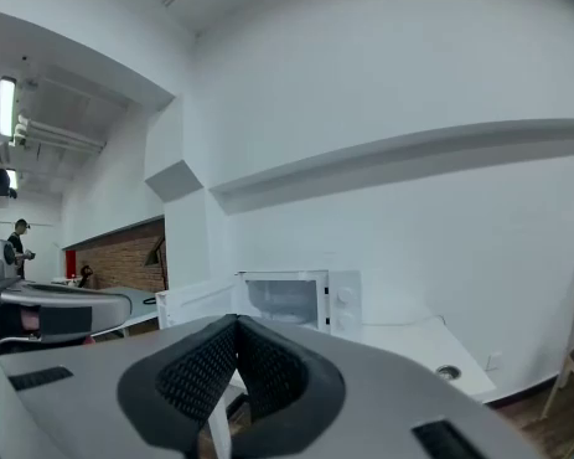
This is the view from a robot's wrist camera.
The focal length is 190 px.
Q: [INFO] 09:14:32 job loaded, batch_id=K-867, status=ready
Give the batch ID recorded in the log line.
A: The batch ID is K-867.
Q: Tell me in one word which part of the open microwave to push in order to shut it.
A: Door
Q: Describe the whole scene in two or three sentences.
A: The view is of a bright indoor room with tall white walls and a white microwave standing open near the middle. Grey and black gripper parts fill the bottom of the picture. On the left, the room continues past a brick section of wall, with ceiling lights and a person wearing a cap in the background.
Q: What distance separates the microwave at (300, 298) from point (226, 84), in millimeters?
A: Approximately 1300 millimeters.
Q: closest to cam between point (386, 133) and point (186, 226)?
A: Point (386, 133).
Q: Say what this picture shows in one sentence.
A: A wrist or gripper camera looks past dark gripper fingers at an open white microwave against a white wall.
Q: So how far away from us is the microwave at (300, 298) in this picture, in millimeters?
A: Approximately 739 millimeters.
